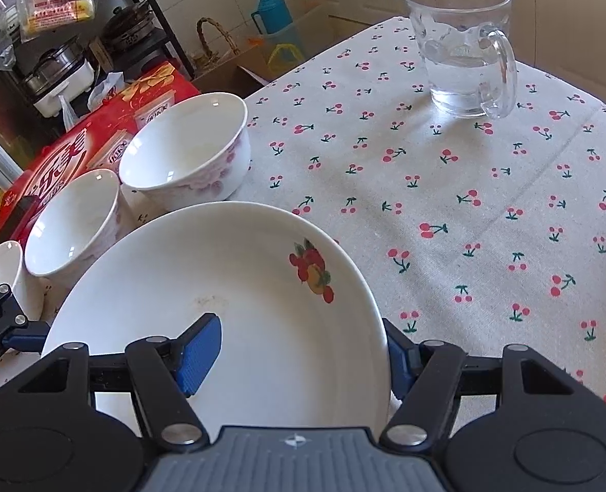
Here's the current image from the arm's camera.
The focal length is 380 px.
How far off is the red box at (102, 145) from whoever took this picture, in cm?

50

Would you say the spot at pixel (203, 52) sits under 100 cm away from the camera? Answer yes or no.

no

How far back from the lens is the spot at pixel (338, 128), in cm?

31

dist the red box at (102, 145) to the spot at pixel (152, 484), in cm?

56

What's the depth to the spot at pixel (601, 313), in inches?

6

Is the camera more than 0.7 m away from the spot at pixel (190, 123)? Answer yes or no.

no

